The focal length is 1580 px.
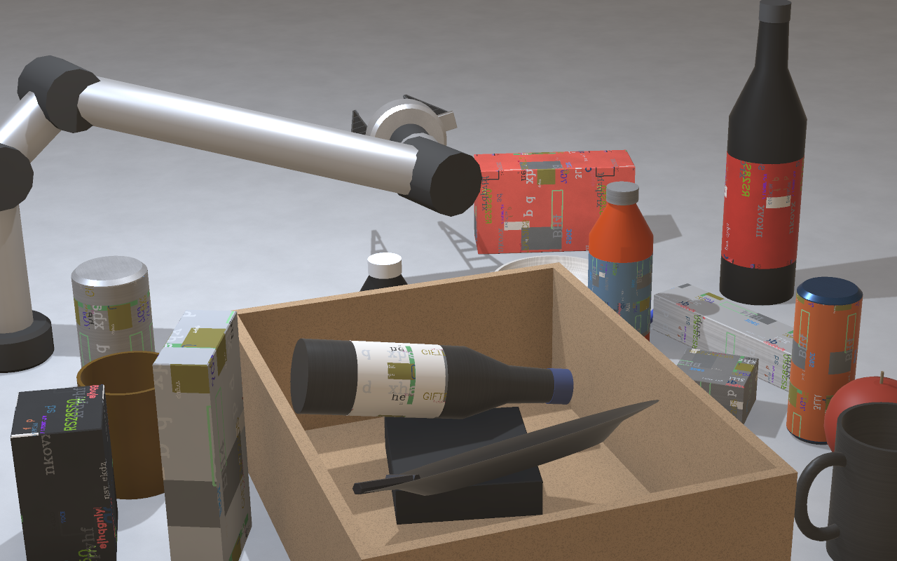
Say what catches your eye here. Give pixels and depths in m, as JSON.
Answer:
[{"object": "bottle", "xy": [623, 257], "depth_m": 1.455}, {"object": "box", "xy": [65, 475], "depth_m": 1.137}]

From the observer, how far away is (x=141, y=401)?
1.229 metres

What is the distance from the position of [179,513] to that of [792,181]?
739 millimetres

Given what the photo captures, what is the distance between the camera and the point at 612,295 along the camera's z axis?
4.827 ft

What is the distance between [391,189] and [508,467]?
1.441 feet

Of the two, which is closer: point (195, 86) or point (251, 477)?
point (251, 477)

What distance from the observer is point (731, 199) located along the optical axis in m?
1.578

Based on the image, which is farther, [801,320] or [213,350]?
[801,320]

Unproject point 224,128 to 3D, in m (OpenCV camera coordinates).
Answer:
(-0.203, -0.137, 1.429)

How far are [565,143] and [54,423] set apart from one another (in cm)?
110.3

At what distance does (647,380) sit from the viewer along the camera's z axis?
1.226 meters

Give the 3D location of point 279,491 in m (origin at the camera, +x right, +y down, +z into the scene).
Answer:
(-0.126, 0.157, 1.177)

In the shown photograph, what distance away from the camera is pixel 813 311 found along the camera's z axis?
4.204 ft

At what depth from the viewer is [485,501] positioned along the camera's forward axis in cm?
121.1

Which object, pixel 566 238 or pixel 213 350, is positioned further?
pixel 566 238

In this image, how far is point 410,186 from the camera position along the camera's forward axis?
1.429 meters

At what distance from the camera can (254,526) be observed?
3.993 ft

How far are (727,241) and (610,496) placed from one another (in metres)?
0.437
